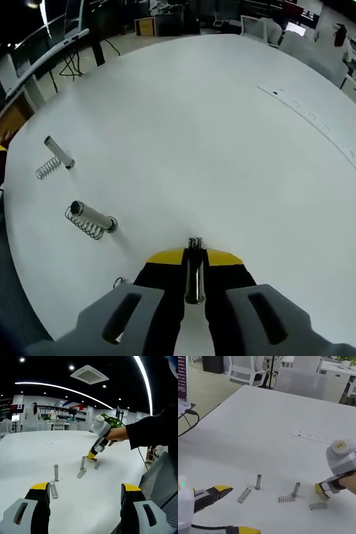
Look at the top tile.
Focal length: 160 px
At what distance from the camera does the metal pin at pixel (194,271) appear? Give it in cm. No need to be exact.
11cm

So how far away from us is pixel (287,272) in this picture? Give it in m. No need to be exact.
0.11m

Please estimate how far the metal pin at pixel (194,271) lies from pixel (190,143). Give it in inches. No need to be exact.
6in

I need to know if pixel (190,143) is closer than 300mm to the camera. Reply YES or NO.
YES

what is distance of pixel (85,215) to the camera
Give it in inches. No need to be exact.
4in

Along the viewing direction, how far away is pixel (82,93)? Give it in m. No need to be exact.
0.29m

